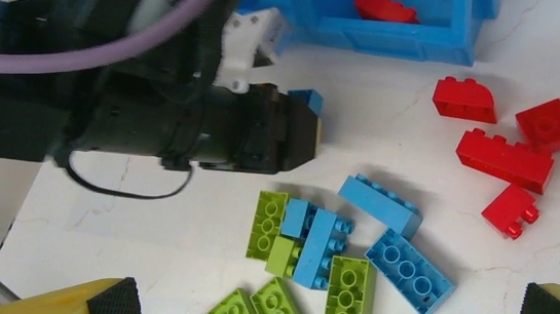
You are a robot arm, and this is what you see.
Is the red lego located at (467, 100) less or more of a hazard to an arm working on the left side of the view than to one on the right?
less
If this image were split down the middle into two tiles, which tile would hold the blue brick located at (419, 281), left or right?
right
